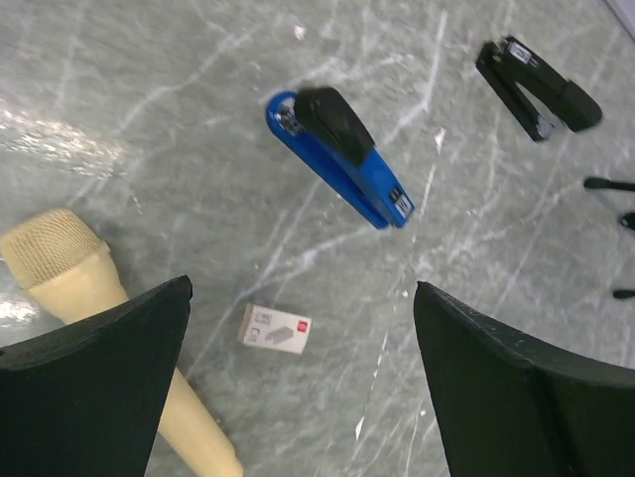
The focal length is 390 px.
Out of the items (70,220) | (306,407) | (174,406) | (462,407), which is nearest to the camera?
(462,407)

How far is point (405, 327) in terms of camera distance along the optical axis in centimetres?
40.0

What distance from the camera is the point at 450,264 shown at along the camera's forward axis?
425 mm

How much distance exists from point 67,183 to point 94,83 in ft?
0.212

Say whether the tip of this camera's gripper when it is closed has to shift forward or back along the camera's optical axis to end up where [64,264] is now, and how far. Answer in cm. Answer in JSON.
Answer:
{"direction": "forward", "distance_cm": 5.5}

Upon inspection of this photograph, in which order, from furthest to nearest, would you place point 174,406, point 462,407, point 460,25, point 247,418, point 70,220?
point 460,25 → point 247,418 → point 174,406 → point 70,220 → point 462,407

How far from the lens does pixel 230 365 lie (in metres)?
0.308

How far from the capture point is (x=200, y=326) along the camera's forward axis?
29.2 cm

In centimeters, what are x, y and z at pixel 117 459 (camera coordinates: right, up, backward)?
(-5.0, -5.4, -9.6)

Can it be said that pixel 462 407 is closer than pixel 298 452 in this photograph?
Yes

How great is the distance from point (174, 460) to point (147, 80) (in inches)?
10.86

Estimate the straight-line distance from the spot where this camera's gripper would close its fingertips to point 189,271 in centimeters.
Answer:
16.0

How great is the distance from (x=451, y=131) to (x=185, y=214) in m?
0.284

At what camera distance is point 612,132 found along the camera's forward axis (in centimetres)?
57.6

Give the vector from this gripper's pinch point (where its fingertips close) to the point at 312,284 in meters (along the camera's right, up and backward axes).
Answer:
(0.002, -0.020, -0.189)

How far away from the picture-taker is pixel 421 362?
41.7 centimetres

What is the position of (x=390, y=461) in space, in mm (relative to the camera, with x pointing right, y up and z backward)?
(79, -235, -411)

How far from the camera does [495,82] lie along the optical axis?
424 mm

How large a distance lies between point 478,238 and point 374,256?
152mm

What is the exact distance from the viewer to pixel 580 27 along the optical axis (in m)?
0.504

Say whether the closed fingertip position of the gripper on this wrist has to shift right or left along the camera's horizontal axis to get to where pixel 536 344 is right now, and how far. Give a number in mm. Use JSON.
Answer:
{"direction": "right", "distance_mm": 55}

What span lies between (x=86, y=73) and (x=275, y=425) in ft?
0.986

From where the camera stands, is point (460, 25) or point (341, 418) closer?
point (341, 418)

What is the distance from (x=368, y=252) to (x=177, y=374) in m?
0.193

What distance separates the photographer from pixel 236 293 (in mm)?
304

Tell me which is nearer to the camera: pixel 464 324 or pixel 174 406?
pixel 464 324

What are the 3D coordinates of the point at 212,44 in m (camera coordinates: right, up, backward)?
(-0.074, 0.140, -0.275)
